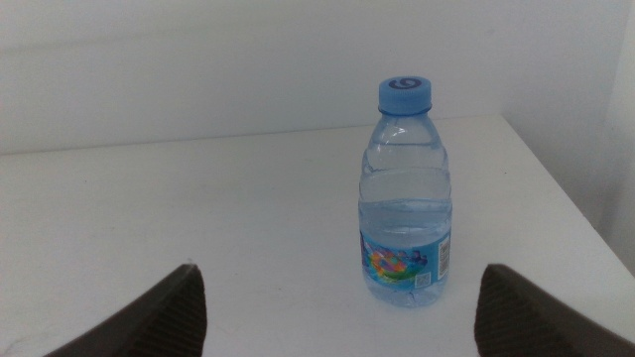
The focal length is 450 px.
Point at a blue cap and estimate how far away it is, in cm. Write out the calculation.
Pixel: (405, 97)
Edges: (379, 95), (431, 95)
Span in pixels = 431 - 379 = 52 px
True span ≈ 2.9 cm
Depth = focal length * true span / span in pixels = 450 * 2.9 / 52 = 25.1 cm
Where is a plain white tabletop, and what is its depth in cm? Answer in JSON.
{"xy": [198, 218], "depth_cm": 46.5}
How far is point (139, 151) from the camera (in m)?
0.63
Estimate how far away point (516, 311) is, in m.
0.10
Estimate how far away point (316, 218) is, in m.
0.45
